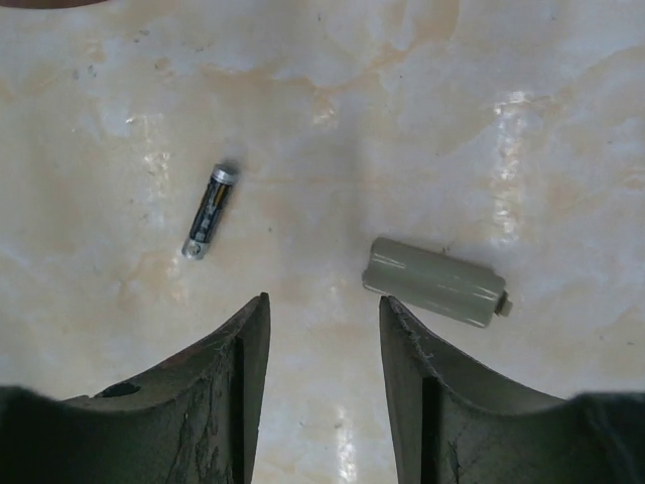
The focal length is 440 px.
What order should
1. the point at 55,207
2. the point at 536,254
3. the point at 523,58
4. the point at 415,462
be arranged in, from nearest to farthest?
the point at 415,462, the point at 523,58, the point at 536,254, the point at 55,207

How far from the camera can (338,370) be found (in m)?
0.208

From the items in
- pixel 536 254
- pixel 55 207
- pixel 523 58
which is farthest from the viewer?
pixel 55 207

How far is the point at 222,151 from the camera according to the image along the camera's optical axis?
182 millimetres

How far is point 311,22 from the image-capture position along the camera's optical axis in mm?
163

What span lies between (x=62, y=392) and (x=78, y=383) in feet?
0.039

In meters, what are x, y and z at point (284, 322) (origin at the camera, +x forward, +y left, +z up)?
(0.203, 0.017, -0.037)

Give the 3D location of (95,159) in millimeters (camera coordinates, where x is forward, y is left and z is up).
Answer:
(190, 98, 35)

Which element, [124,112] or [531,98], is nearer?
[531,98]

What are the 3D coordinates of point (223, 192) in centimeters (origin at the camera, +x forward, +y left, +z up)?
(18.0, 4.0, 2.0)

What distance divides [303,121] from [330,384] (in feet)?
0.404

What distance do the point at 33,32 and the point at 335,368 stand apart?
0.191 meters

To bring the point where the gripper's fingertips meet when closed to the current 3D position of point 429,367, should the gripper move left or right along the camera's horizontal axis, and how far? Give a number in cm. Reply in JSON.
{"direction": "right", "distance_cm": 2.1}

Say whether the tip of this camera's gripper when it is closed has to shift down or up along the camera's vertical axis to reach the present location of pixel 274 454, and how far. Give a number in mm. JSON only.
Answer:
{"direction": "down", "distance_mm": 90}

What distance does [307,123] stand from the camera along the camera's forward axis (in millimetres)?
175

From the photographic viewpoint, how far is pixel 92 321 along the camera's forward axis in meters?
0.216

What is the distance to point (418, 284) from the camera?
7.26 inches

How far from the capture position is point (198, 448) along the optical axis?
6.7cm

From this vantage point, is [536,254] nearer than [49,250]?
Yes

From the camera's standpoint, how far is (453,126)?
16.8 cm

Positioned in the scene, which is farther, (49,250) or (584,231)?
(49,250)

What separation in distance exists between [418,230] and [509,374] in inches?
3.23

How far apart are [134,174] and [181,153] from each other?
0.079 ft

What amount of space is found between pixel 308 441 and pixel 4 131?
0.201 metres

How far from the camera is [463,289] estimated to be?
0.180 metres

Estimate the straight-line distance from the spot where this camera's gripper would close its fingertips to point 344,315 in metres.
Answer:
0.052

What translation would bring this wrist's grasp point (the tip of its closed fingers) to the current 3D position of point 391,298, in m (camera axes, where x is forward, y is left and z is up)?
(-0.004, -0.022, 0.003)
